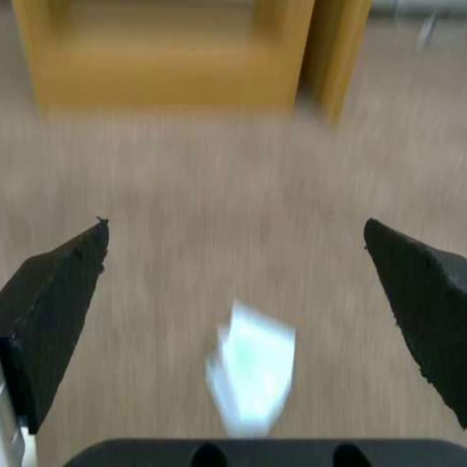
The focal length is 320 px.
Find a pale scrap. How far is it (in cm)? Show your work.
Pixel: (251, 366)
Opposite edges: (208, 358), (289, 391)
Apparent span = √((289 - 208)² + (391 - 358)²) = 87 px
Real span ≈ 10.1 cm
Distance from the camera = focal length · real span / apparent span = 320 · 10.1 / 87 = 37.1 cm
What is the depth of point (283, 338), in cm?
41.1
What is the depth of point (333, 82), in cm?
72.2
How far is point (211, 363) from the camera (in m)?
0.382
